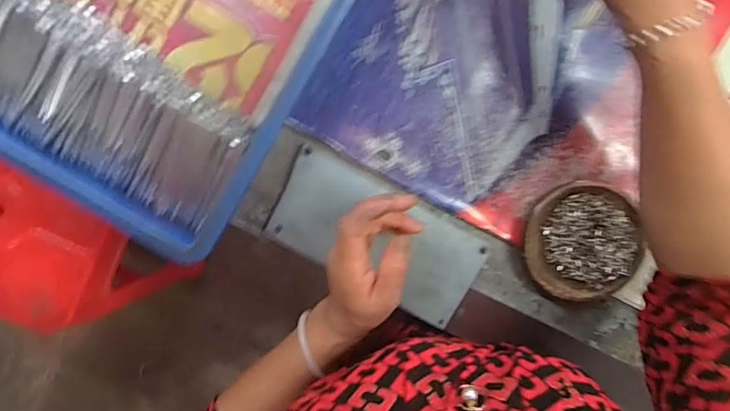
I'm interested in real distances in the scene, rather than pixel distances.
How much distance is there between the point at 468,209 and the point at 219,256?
2.671 feet

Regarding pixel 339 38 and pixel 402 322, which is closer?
pixel 339 38

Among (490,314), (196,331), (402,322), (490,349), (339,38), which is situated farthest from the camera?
(196,331)

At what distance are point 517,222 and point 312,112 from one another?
0.220 m

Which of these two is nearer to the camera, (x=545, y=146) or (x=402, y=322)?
(x=545, y=146)

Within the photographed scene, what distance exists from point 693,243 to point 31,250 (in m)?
0.721

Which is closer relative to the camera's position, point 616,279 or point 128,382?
point 616,279

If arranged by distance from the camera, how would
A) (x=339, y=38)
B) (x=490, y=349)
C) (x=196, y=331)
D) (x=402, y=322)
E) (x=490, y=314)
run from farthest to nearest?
1. (x=196, y=331)
2. (x=490, y=314)
3. (x=402, y=322)
4. (x=339, y=38)
5. (x=490, y=349)

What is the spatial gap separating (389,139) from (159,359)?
0.931 meters

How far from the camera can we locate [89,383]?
1112 mm

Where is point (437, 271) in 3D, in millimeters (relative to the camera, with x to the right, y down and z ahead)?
(69, 63, 447)

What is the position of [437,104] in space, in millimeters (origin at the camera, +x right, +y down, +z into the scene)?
(68, -94, 434)

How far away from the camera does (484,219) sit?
1.433 ft

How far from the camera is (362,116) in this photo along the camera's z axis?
434 mm

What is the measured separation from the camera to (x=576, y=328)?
466 millimetres

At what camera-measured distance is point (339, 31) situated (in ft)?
1.381

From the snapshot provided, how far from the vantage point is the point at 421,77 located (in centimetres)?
43.1

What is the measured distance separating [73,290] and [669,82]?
69.3 centimetres

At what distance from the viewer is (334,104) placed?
1.414ft

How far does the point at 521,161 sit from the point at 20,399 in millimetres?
1270

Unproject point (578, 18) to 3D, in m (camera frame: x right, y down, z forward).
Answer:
(0.195, -0.171, 0.427)

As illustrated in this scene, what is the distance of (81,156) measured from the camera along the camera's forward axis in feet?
1.234

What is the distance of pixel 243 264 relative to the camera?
3.680 ft
